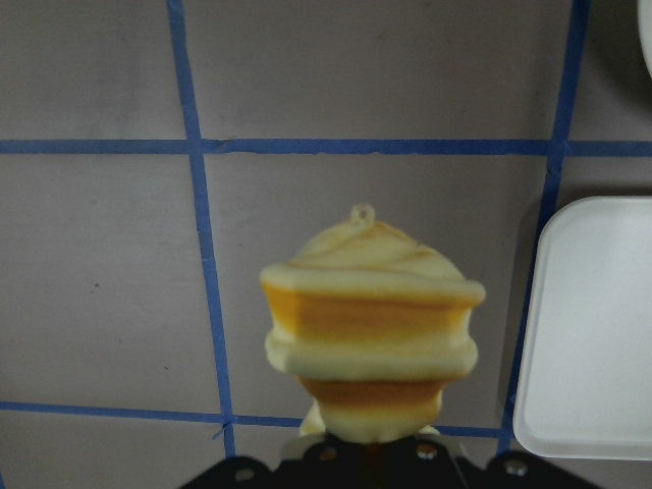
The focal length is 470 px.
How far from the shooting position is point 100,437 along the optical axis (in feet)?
1.440

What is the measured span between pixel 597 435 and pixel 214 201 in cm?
35.8

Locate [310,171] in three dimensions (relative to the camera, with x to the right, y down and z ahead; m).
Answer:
(-0.012, -0.049, 0.322)

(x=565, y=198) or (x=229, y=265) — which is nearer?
(x=565, y=198)

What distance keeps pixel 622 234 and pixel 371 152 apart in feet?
0.585

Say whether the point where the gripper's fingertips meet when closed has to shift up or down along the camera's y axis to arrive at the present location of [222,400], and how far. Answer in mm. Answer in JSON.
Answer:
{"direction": "down", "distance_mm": 77}

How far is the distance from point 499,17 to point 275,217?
7.41 inches

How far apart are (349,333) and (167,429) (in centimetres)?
35.6

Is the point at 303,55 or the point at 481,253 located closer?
the point at 303,55

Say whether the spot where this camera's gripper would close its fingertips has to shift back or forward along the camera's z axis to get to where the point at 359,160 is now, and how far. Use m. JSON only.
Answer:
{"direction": "forward", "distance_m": 0.156}

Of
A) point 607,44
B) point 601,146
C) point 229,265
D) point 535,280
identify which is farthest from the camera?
point 229,265

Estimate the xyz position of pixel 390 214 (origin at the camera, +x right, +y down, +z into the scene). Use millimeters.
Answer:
(43, -21, 329)

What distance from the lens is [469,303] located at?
0.498 feet

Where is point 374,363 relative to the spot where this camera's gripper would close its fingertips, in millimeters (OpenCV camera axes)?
(2, -23, -22)

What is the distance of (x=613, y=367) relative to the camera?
1.176ft

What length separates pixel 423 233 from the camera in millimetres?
332

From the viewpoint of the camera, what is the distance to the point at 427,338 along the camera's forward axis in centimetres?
14.0

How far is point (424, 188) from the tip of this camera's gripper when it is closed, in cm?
19.3

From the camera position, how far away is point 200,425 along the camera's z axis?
422mm

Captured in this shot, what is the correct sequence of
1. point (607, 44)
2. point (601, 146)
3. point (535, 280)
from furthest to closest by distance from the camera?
point (535, 280) > point (601, 146) > point (607, 44)

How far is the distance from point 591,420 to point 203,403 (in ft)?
1.057

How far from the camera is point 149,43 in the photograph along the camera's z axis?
0.298 meters

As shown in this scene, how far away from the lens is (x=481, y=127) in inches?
11.84

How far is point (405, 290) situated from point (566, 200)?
0.225 metres

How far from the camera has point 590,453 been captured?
15.16 inches

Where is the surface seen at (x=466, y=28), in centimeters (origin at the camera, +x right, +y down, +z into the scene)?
(8.1, -12.8, 27.9)
